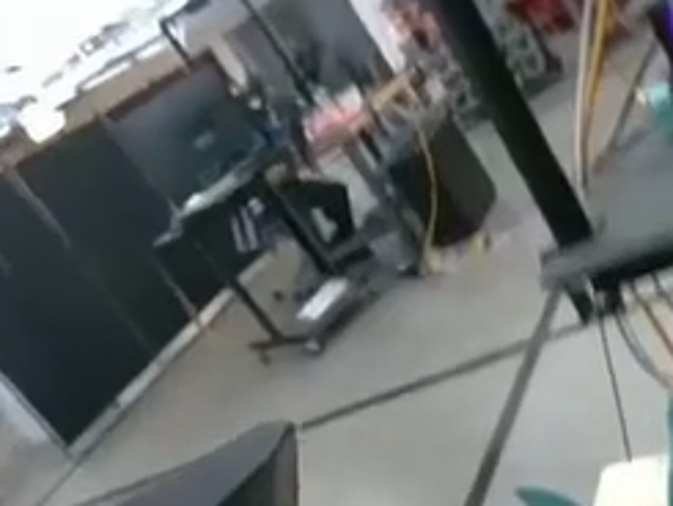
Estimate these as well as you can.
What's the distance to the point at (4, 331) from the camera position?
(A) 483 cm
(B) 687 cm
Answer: (A) 483 cm
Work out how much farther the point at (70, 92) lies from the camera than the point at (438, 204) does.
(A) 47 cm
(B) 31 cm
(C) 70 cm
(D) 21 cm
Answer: (C) 70 cm
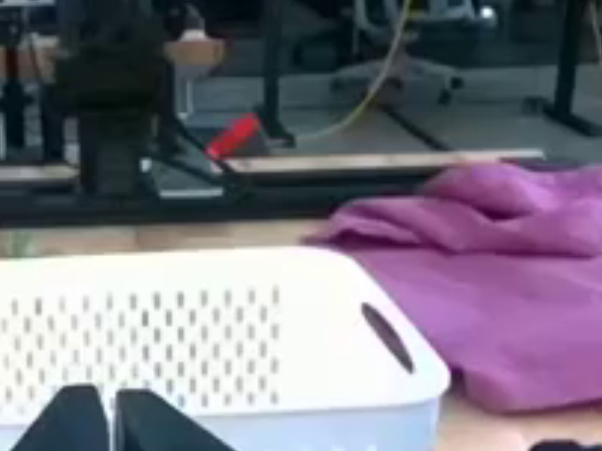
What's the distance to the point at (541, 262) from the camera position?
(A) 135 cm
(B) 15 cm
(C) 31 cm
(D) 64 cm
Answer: (D) 64 cm
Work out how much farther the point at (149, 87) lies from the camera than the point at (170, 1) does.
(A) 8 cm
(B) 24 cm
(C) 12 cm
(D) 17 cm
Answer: (D) 17 cm
